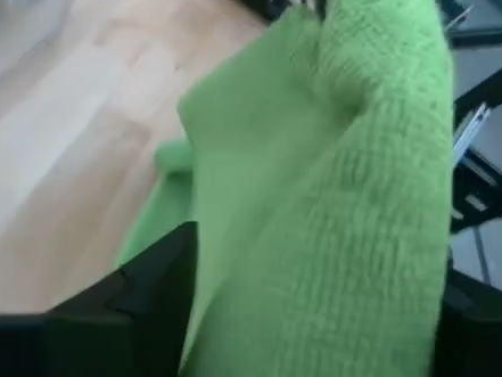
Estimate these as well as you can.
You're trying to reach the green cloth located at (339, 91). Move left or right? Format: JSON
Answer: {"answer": "right"}
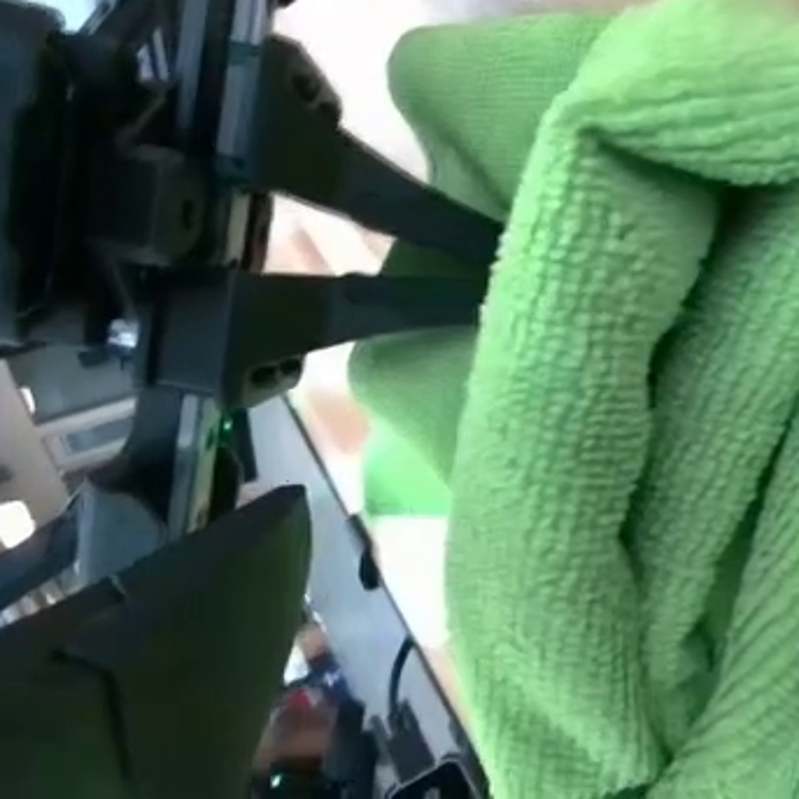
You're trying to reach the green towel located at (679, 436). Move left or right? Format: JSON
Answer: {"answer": "right"}
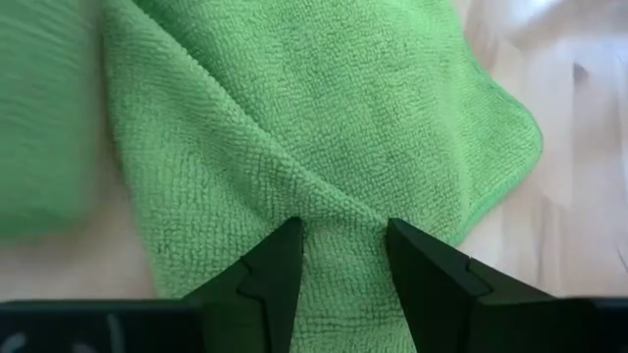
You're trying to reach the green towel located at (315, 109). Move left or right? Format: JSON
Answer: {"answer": "left"}
